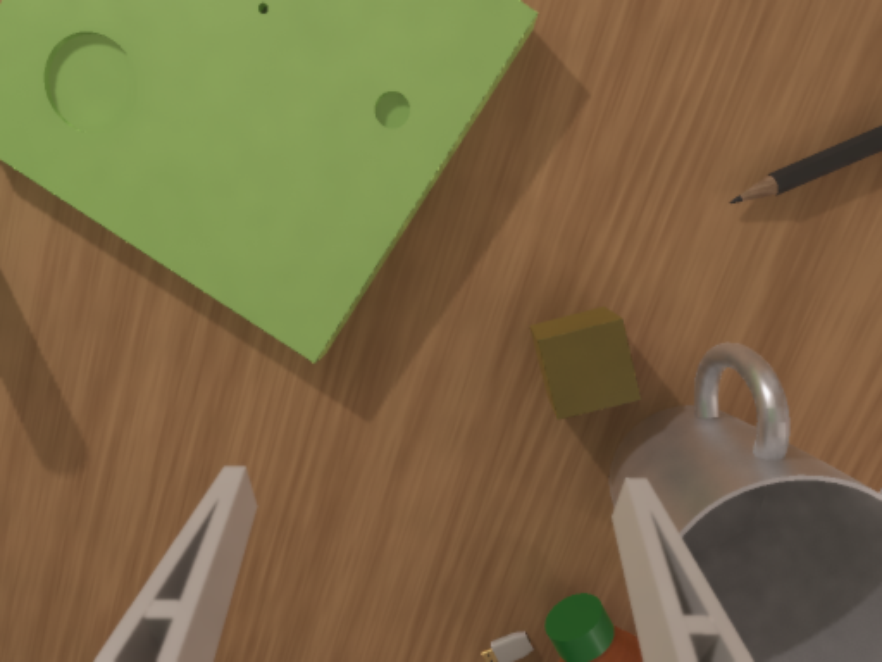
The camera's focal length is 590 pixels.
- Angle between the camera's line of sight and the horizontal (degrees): 79
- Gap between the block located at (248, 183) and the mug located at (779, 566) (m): 0.137
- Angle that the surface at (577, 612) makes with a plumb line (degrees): 0
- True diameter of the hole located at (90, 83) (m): 0.042
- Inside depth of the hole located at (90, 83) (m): 0.003
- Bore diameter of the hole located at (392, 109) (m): 0.015
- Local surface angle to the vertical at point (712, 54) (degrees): 90
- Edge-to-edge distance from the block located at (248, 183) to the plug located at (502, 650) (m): 0.177
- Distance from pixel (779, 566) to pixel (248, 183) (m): 0.291
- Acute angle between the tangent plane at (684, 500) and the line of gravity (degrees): 3
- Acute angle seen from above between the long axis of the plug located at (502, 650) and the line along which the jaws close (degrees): 28
